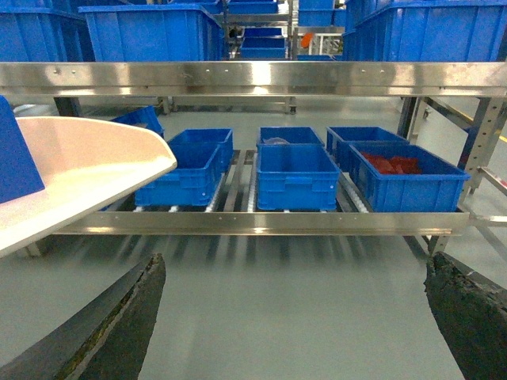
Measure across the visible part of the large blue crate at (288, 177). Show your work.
True size ≈ 30.9 cm
Edges: (257, 177), (337, 177)
Size in pixels = 337 - 257 = 80 px
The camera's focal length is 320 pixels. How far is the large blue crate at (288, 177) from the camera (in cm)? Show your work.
Distance = focal length * true size / size in pixels = 320 * 30.9 / 80 = 123.6 cm
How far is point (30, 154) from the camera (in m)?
0.263
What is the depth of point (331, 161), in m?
1.356
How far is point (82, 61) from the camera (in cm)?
109.2
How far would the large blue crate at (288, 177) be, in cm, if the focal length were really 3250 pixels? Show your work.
Distance = focal length * true size / size in pixels = 3250 * 30.9 / 80 = 1255.3 cm
